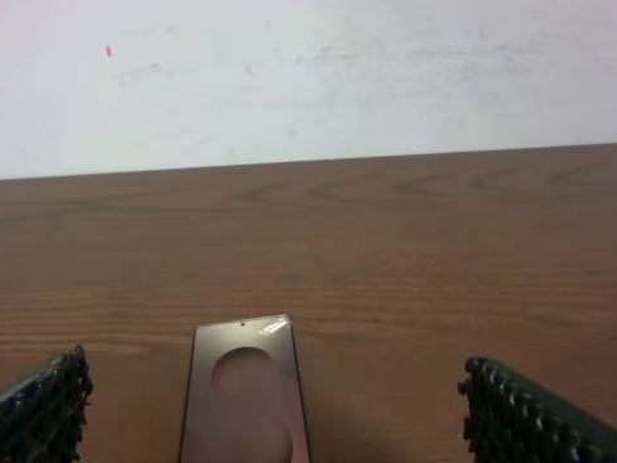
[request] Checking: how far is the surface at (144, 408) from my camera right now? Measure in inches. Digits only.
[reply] 10.6
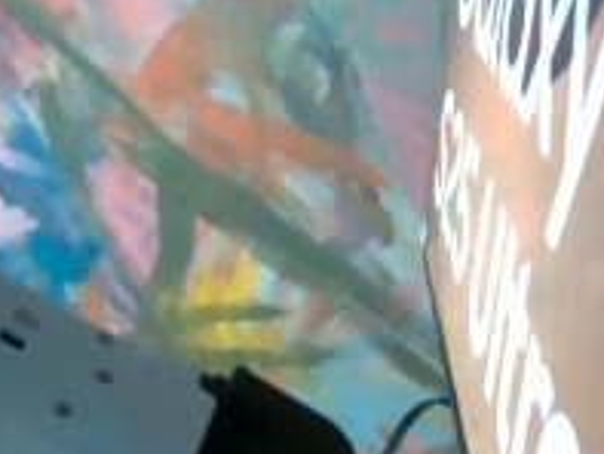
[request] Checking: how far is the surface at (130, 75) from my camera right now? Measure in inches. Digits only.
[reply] 41.9
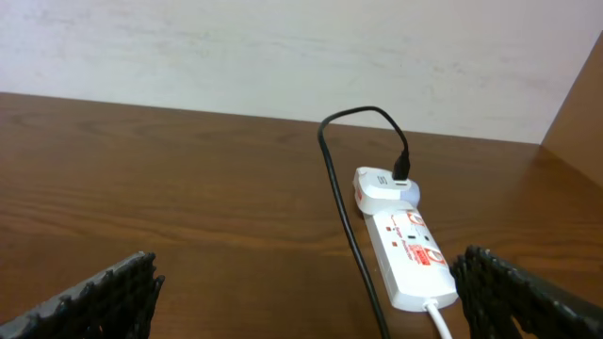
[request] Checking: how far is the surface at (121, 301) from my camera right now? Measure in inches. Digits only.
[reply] 3.0
